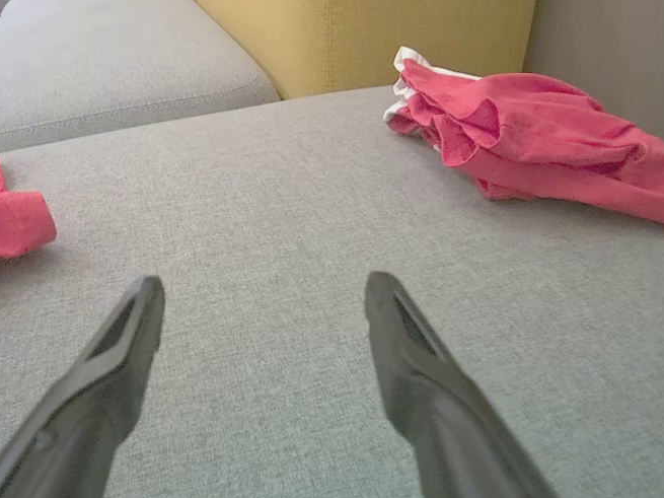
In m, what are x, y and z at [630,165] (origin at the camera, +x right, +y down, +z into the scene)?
(0.158, -0.045, 0.290)

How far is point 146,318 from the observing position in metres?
0.090

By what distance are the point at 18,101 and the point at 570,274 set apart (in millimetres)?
653

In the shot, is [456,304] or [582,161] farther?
[582,161]

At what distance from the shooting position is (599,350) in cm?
22.9

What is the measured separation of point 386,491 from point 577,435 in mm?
76

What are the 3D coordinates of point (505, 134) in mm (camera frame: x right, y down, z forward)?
(88, -59, 273)

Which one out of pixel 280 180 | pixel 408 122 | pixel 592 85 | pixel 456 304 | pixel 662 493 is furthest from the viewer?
pixel 592 85

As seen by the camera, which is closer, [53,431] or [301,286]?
[53,431]

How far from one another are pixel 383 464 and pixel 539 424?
6.3 cm

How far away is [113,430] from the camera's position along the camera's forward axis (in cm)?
7.5

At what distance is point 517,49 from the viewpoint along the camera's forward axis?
0.697 meters

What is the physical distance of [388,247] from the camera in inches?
10.78

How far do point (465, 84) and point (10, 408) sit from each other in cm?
31.1

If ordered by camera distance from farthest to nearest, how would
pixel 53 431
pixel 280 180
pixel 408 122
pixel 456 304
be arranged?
1. pixel 408 122
2. pixel 280 180
3. pixel 456 304
4. pixel 53 431

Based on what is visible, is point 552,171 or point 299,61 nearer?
point 552,171

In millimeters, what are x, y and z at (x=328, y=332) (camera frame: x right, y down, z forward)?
(-2, 37, 225)

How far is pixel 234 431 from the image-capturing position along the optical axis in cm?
18.6

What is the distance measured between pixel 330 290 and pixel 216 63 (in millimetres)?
568

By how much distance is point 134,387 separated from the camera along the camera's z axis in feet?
0.265

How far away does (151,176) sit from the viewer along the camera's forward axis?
0.334m

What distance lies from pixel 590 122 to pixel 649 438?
21.4cm

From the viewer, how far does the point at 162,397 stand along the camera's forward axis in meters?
0.194
